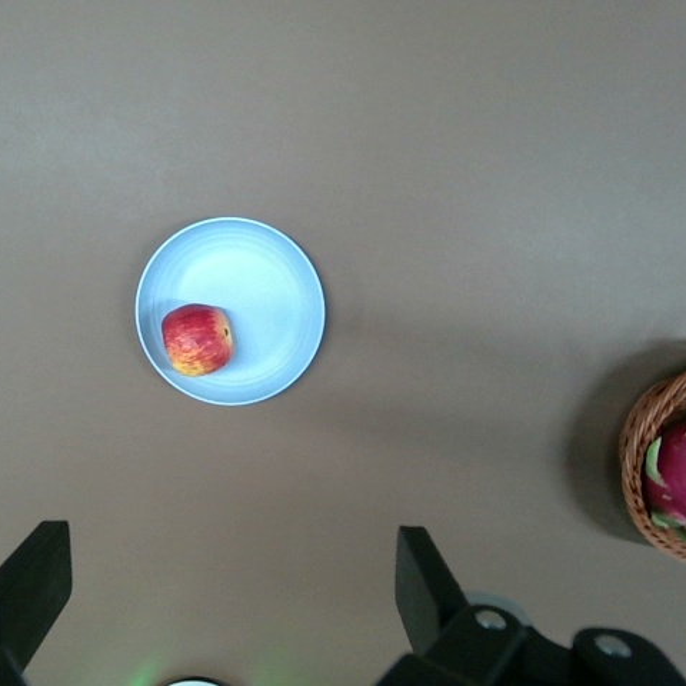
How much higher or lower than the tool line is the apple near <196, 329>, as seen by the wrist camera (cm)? 4.8 up
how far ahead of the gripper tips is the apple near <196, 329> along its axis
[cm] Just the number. 38.4
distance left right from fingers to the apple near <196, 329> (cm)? 6.1 to the left
